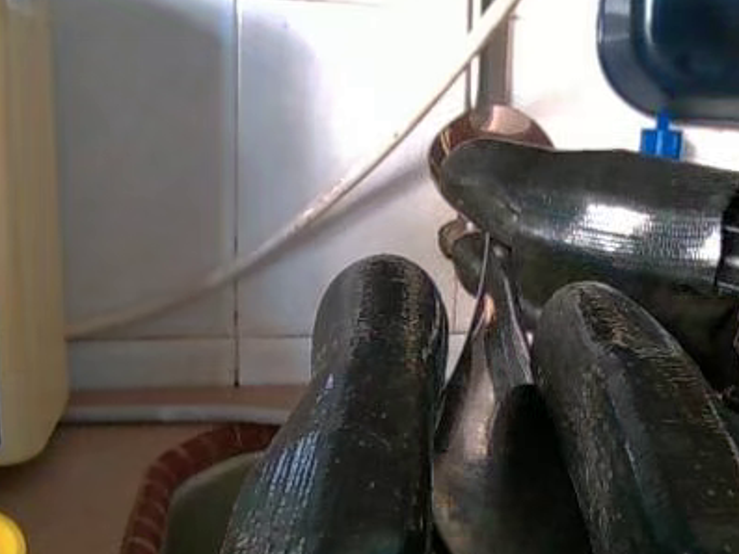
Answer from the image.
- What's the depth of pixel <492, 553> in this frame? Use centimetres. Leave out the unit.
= 8.4
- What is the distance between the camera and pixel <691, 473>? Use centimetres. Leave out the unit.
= 6.1
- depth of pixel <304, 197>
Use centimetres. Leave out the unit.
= 52.6
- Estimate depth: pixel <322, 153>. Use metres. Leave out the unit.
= 0.525
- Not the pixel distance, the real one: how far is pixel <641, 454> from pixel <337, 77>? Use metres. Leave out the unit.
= 0.486
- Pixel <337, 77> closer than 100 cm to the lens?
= yep
